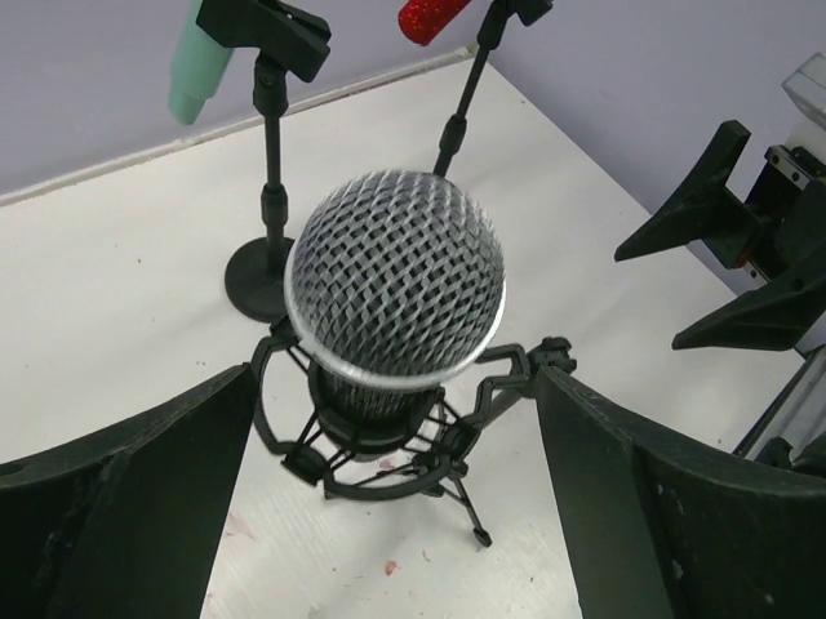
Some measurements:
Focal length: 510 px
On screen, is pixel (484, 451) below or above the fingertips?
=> below
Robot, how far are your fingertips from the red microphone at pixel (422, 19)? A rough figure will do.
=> 42 cm
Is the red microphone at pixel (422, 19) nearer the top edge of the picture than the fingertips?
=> yes
